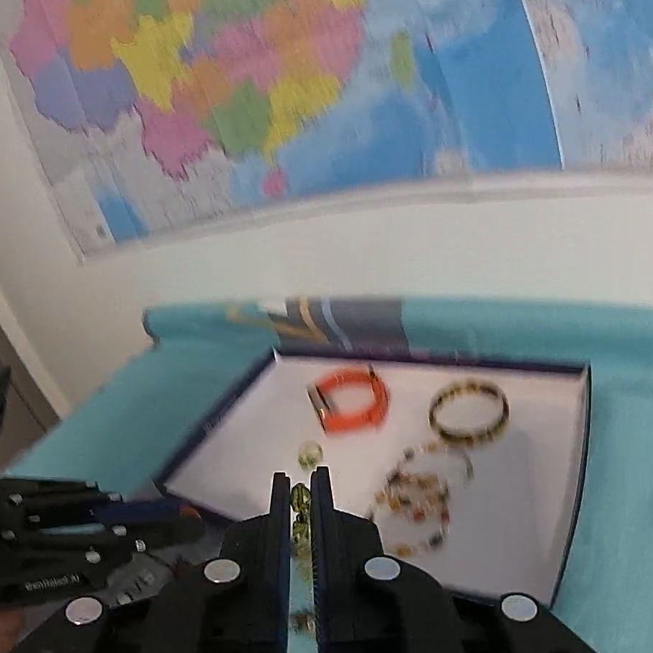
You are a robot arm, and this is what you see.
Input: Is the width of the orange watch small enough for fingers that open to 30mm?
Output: no
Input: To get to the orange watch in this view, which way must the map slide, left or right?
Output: right
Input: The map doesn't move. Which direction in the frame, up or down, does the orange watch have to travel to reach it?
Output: up
